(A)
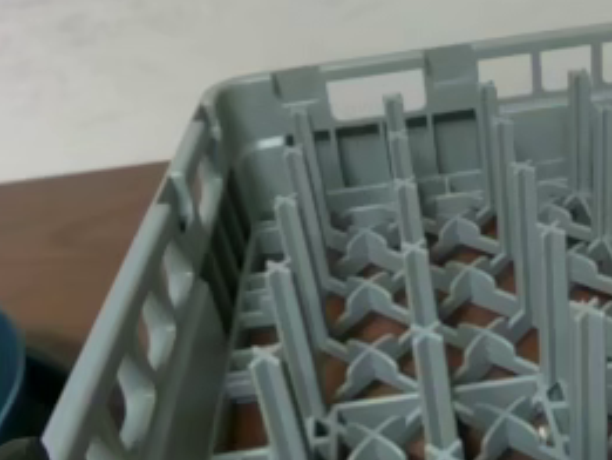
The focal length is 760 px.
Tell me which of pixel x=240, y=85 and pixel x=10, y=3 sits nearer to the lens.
That would be pixel x=240, y=85.
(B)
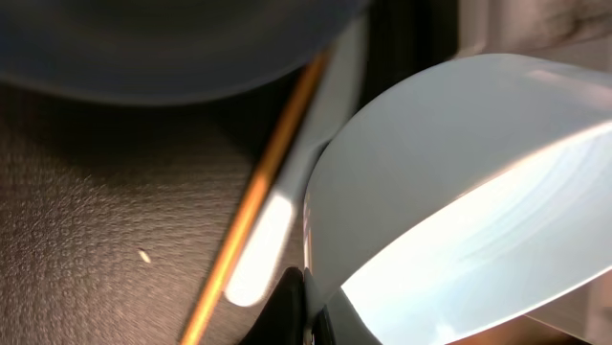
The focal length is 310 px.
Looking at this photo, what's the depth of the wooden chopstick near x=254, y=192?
I'd say 16.0 cm.
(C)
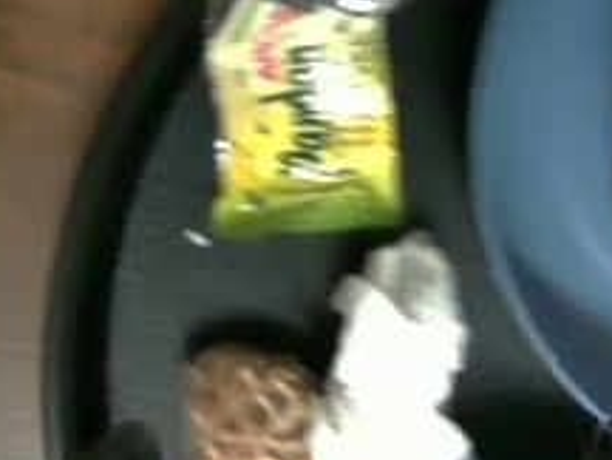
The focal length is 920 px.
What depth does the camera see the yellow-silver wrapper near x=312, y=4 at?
Depth: 25.9 cm.
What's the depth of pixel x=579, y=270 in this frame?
I'd say 29.3 cm.
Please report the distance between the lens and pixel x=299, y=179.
Looks like 27.7 cm.
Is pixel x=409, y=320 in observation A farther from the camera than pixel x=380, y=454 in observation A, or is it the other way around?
It's pixel x=409, y=320 in observation A.
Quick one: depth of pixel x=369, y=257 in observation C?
The camera is 28.8 cm from pixel x=369, y=257 in observation C.
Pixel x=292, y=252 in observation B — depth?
17.5 cm from the camera.
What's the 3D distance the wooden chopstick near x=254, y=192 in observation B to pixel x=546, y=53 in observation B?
My estimate is 15.2 cm.
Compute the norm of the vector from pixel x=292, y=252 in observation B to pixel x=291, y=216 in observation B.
That's roughly 2.3 cm.
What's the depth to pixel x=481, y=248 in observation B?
13.3 cm, roughly.
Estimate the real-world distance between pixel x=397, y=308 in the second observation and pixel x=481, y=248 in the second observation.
About 4.5 cm apart.
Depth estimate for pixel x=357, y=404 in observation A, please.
32.7 cm from the camera.
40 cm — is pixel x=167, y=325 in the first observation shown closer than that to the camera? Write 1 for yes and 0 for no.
1
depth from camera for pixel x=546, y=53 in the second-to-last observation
That's 14.1 cm.
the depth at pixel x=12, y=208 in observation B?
About 12.3 cm.
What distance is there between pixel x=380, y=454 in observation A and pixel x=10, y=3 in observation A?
The distance is about 45.3 cm.
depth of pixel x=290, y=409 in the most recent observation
Approximately 26.5 cm.
